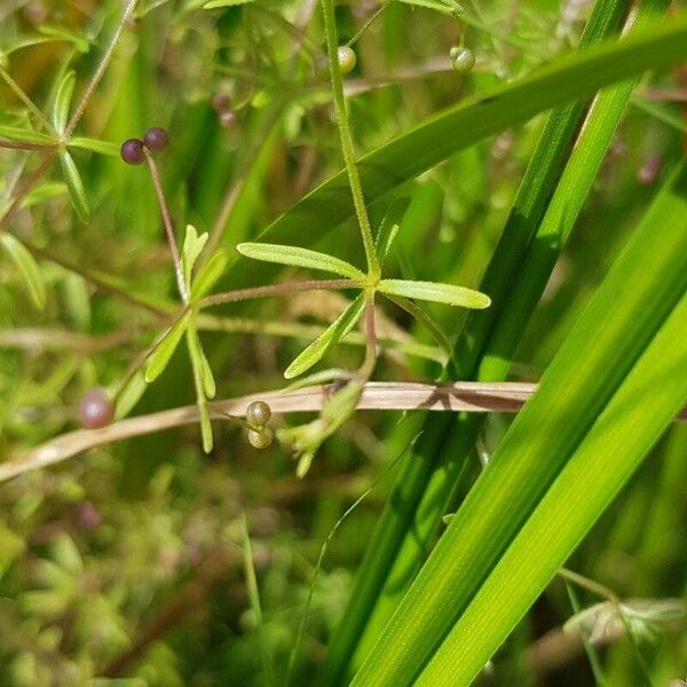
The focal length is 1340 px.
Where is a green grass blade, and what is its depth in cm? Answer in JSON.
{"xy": [544, 434], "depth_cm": 7.9}
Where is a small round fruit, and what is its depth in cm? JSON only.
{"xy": [96, 409], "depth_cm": 8.5}
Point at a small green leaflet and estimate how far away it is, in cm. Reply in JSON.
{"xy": [299, 258], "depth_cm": 7.9}
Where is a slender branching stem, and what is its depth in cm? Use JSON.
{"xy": [277, 291], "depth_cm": 7.9}
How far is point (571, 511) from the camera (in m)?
0.079
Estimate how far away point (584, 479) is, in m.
0.079
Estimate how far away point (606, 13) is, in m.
0.081
